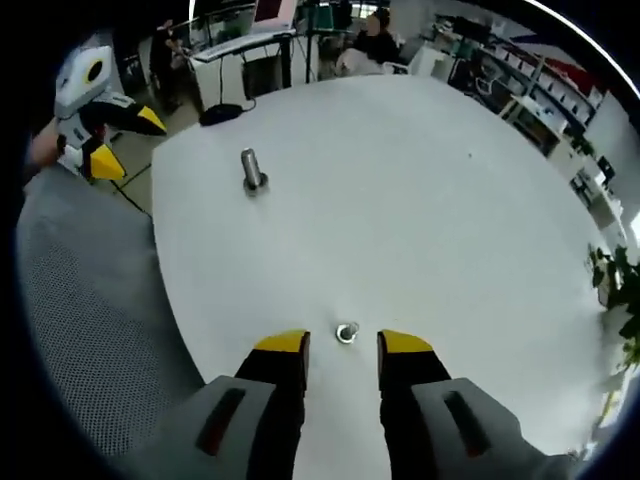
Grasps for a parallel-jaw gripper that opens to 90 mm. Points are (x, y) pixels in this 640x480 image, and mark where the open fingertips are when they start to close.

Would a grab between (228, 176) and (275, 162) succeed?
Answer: Yes

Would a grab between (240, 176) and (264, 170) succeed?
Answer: Yes

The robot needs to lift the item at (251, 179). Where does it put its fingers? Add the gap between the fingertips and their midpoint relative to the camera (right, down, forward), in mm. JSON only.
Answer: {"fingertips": [[236, 175], [268, 165]], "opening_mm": 45, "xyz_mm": [-107, -89, 251]}

